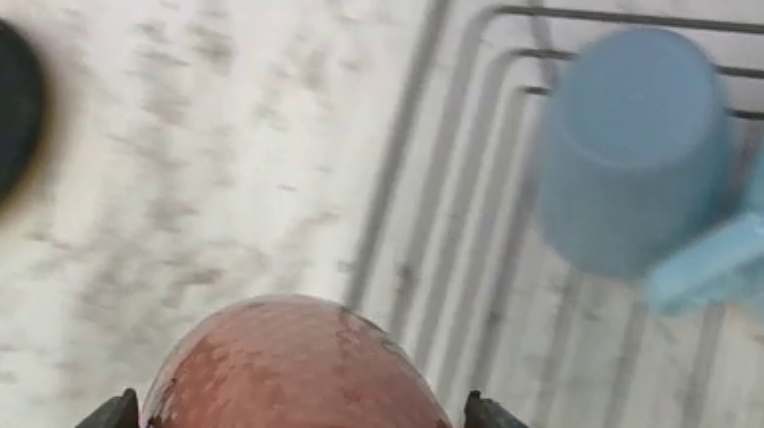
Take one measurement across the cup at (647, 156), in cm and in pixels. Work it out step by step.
Real size ≈ 6.8 cm
Edge pixels: (539, 129), (727, 176)
Apparent size = √((727 − 539)² + (176 − 129)²) = 194 px
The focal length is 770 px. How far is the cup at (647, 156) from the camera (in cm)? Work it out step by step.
Distance from the camera = focal length × real size ÷ apparent size = 770 × 6.8 ÷ 194 = 27.0 cm
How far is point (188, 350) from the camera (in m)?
0.16
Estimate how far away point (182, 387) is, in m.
0.14
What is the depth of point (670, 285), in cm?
28.3
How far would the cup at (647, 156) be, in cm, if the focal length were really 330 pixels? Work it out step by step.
Distance from the camera = focal length × real size ÷ apparent size = 330 × 6.8 ÷ 194 = 11.6 cm
